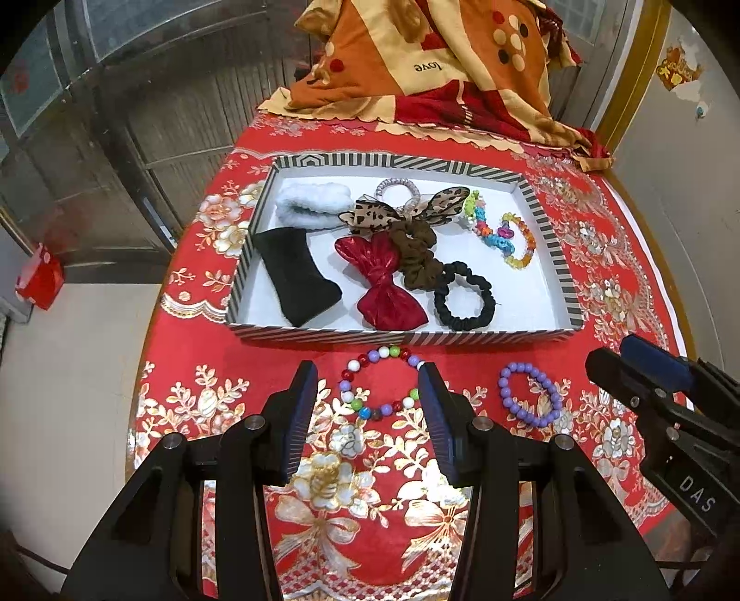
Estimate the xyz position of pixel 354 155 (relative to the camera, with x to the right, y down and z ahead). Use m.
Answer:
(-0.014, -0.178, 0.314)

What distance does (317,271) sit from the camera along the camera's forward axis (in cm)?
26.0

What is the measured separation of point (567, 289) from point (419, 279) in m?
0.162

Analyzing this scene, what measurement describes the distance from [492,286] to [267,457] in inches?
10.45

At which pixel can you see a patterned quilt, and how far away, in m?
(434, 69), 0.410 m

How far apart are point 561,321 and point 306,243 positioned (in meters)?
0.279

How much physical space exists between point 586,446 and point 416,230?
0.291 m

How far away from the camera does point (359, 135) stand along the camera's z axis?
40.3cm

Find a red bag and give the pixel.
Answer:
[40,278]

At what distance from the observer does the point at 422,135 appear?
0.405m

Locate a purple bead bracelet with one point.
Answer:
(529, 393)

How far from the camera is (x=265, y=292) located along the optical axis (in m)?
0.262

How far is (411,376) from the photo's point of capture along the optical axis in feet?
0.759

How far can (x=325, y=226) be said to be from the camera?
0.289 meters

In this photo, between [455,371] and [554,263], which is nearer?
[455,371]

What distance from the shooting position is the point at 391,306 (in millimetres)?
242

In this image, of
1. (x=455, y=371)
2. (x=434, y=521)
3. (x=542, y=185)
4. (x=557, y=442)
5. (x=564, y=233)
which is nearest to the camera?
(x=557, y=442)

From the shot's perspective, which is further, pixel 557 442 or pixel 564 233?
pixel 564 233

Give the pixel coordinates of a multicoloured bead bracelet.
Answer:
(380,383)

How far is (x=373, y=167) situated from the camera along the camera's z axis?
329mm

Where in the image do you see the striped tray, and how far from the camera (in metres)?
[550, 230], 0.275 metres

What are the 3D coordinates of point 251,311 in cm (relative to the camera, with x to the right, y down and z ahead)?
(-10.7, 0.9, 25.1)
